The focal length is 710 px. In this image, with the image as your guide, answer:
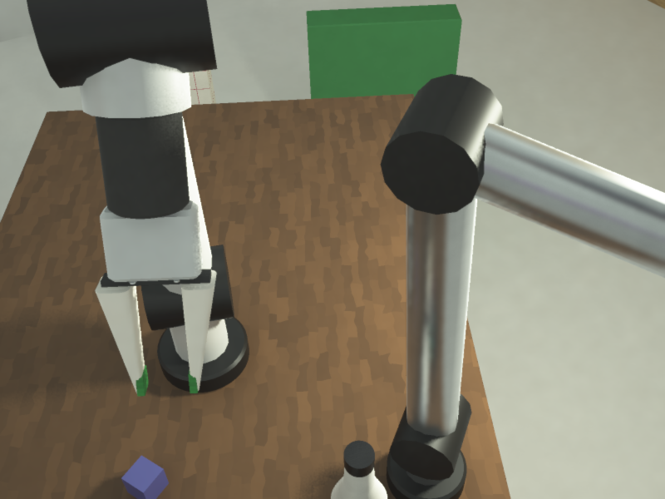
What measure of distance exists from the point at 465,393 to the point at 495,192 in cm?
53.3

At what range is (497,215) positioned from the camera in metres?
2.51

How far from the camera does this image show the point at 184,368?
3.291 ft

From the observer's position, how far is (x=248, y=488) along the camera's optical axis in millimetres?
909

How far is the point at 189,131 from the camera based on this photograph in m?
1.47

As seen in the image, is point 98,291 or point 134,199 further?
point 98,291

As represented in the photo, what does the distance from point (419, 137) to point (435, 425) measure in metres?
0.38

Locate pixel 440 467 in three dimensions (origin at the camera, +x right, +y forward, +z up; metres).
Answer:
(0.122, 0.803, -0.246)

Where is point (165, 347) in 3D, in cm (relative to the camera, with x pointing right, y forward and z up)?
(-24.1, 103.0, -14.1)

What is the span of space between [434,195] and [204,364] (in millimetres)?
570

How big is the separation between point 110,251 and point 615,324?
1.92m

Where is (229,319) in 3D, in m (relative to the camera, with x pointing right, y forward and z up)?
(-0.155, 1.064, -0.105)

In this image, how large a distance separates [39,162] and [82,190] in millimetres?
140

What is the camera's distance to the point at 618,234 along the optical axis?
0.52 m

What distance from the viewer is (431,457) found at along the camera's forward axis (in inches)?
31.28

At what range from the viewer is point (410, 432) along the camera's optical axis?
31.41 inches

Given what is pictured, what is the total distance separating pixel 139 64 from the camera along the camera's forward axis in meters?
0.47

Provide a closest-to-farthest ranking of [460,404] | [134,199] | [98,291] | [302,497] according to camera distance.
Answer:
1. [134,199]
2. [98,291]
3. [460,404]
4. [302,497]

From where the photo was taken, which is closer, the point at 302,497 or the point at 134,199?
the point at 134,199

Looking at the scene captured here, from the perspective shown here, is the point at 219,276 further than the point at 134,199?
Yes

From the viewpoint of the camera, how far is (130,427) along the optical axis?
0.98m

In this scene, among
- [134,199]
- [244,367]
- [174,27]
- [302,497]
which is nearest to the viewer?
[174,27]

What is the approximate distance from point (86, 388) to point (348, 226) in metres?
0.51
